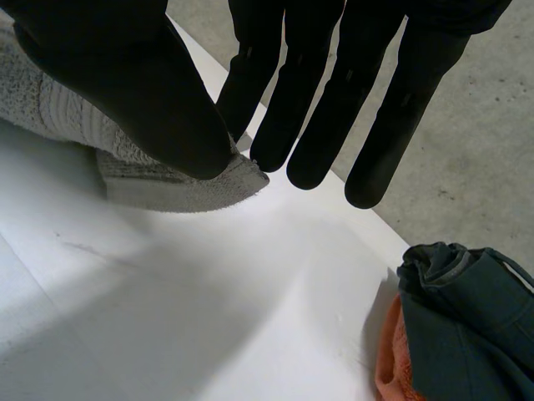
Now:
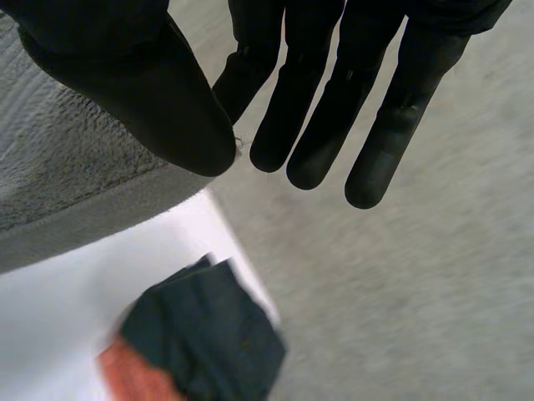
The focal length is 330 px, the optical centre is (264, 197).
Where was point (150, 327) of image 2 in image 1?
[460, 357]
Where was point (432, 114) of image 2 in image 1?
out of view
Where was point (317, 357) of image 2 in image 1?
out of view
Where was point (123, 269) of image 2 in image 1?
[328, 285]
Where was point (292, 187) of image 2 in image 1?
[465, 145]
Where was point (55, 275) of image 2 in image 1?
[265, 303]
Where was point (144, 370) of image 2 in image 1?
out of view
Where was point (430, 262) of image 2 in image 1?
out of view
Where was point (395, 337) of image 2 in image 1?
out of view
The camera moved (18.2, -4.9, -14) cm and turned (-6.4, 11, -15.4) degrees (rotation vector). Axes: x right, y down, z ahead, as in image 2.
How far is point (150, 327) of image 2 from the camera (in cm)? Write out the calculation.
Match in image 1: (460, 357)
Lens distortion: small
With the camera's turn undone = (460, 357) rotated by (6.4, -11, 15.4) degrees = (338, 336)
Disparity in x = 338 - 150 = 188 px
Pixels from centre = 338 - 264 = 74 px
Depth = (focal length * move right - pixels from centre * move ahead) / disparity = (330 * 18.2 - 74 * (-14)) / 188 = (6006 - (-1036)) / 188 = 7042 / 188 = 37.5 cm
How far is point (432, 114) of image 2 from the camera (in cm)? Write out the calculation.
Match in image 1: out of view, so can't triangulate
Estimated depth: about 60.9 cm
